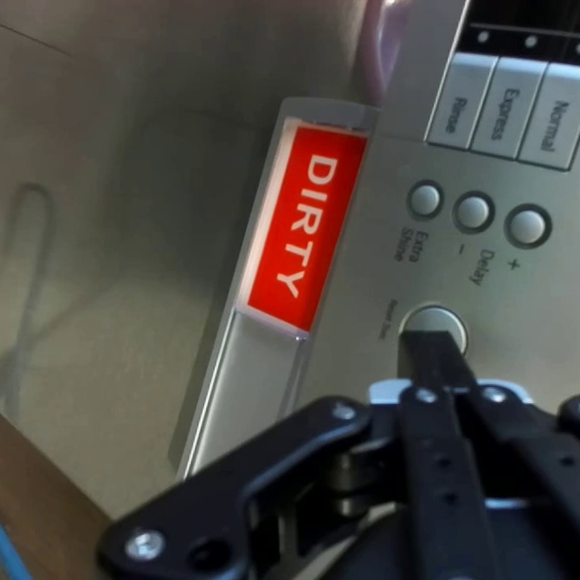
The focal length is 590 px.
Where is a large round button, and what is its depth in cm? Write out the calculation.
Pixel: (445, 319)
Edge pixels: (411, 314), (466, 335)
Size in the image = √((466 − 411)² + (335 − 314)²) = 59 px
True size ≈ 1.9 cm
Distance from the camera = focal length × true size ÷ size in the image = 590 × 1.9 ÷ 59 = 19.0 cm
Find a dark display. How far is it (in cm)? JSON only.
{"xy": [557, 31], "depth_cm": 17.7}
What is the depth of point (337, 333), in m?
0.215
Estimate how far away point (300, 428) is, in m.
0.114
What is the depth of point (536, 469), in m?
0.095
